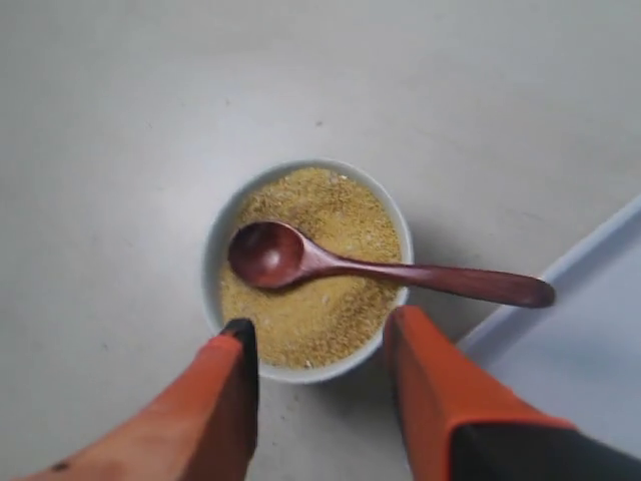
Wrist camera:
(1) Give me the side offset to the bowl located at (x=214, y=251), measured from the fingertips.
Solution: Left by 6.1 cm.
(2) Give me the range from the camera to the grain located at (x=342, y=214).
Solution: Approximately 28.1 cm.
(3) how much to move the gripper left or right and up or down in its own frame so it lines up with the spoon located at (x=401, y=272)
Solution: Right by 4.0 cm and down by 3.6 cm.
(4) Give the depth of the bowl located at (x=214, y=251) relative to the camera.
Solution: Approximately 29.0 cm.
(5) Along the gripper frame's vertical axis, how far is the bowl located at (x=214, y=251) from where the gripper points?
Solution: Down by 4.5 cm.
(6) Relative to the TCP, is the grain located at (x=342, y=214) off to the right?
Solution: Yes.
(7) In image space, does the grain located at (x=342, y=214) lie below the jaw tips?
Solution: No.
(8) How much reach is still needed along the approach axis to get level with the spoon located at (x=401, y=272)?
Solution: Approximately 11.8 cm.
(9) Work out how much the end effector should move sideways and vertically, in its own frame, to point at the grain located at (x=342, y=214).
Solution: Right by 1.3 cm and down by 2.2 cm.
